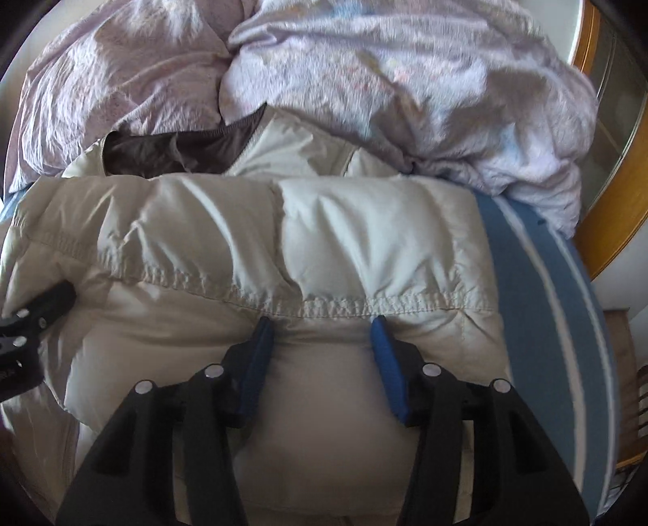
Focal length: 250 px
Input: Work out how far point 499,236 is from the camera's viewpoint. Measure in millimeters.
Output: 231 millimeters.
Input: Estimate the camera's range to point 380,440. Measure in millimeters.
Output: 75 millimeters.
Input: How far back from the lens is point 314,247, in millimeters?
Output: 121 millimeters.
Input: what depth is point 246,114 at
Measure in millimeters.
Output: 211 millimeters.
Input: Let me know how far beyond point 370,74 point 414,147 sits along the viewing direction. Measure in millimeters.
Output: 63 millimeters.
